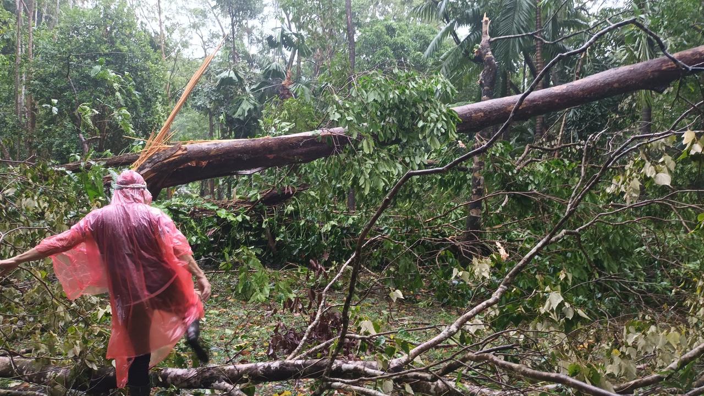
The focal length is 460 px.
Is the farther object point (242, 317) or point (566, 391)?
point (242, 317)

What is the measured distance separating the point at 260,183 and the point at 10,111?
903cm

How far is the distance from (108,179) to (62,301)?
207 cm

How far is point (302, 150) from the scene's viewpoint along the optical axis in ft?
15.8

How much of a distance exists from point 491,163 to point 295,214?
2.70 metres

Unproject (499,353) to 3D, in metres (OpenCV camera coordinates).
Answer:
(0.75, 0.79, 2.31)

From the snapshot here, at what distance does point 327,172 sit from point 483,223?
1.75m

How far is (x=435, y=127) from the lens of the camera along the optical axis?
465 centimetres

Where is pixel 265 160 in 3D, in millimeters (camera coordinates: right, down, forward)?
(-908, -389, 4781)

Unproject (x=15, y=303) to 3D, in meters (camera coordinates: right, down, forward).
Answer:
(-1.96, 0.61, 2.66)

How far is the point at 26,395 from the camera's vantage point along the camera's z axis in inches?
89.3

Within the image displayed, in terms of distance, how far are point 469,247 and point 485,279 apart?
136 cm

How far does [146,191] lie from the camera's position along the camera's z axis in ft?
8.00

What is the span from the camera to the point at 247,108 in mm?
11375

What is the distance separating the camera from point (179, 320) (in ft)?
7.77

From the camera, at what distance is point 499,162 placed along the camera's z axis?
4.46 metres

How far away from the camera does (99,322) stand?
2.81 m

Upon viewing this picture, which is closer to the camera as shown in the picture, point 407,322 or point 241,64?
point 407,322

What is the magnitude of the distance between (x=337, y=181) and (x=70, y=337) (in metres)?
3.13

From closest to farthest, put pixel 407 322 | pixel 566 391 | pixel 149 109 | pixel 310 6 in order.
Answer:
pixel 566 391, pixel 407 322, pixel 149 109, pixel 310 6

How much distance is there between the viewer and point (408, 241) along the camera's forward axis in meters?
4.19

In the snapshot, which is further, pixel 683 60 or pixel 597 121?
pixel 597 121

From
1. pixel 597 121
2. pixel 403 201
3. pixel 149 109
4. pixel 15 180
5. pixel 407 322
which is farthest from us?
pixel 149 109
